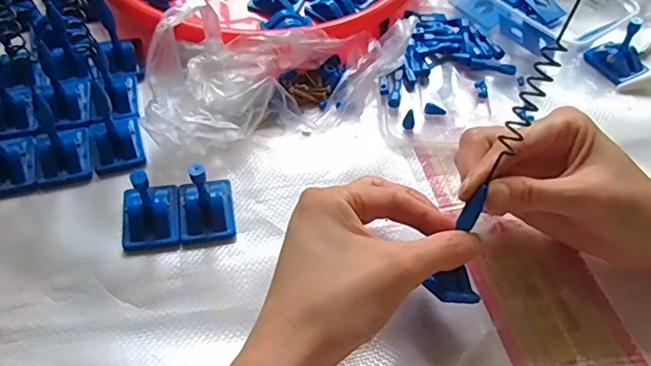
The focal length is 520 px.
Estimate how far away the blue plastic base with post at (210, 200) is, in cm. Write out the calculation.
Edge pixels: (199, 163), (199, 246)
Real size ~ 5.1 cm
Apparent size = 246 - 163 = 83 px
Depth = focal length * real size / apparent size = 520 * 5.1 / 83 = 32.0 cm
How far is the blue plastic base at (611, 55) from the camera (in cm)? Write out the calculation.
Edge pixels: (584, 60), (642, 20)
Real size ~ 5.8 cm
Apparent size = sqrt((642 - 584)**2 + (60 - 20)**2) = 70 px
Depth = focal length * real size / apparent size = 520 * 5.8 / 70 = 43.1 cm
